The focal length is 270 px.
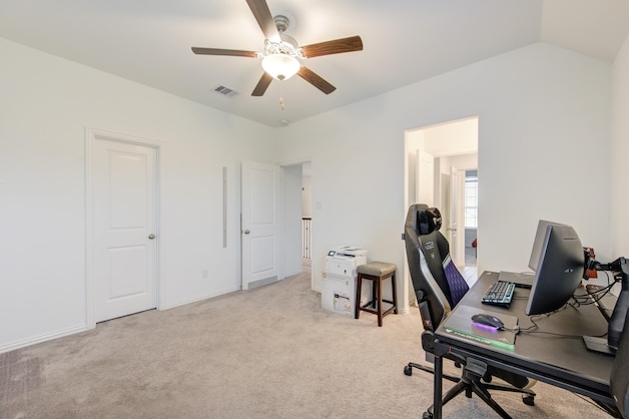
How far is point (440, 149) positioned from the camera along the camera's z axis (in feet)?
13.5

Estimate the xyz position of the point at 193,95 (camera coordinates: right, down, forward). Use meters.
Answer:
(-1.59, -1.49, 3.53)

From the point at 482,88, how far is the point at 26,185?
4.48m

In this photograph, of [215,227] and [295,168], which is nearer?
[215,227]

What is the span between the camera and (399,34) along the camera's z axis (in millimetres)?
2259

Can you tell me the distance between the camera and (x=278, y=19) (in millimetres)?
2015

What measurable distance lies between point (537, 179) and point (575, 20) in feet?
3.91

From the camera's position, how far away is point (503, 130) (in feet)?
8.51

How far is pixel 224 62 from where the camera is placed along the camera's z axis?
2704 millimetres

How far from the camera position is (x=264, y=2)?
1.54m

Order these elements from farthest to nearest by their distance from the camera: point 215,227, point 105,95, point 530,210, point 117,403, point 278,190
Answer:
1. point 278,190
2. point 215,227
3. point 105,95
4. point 530,210
5. point 117,403

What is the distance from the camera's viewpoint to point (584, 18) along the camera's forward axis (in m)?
1.83

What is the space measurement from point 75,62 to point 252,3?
2.45 m

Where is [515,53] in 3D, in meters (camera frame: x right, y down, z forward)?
(1.86, -1.44, 2.51)

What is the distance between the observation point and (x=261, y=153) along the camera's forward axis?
4.64 m

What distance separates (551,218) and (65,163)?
463 cm

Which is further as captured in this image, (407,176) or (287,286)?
(287,286)

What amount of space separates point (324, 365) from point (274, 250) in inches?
106

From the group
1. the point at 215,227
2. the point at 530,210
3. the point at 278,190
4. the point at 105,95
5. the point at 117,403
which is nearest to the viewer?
the point at 117,403

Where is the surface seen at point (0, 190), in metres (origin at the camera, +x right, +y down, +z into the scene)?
(-2.78, -0.16, 2.35)

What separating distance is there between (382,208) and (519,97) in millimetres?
1733

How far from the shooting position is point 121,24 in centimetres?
216
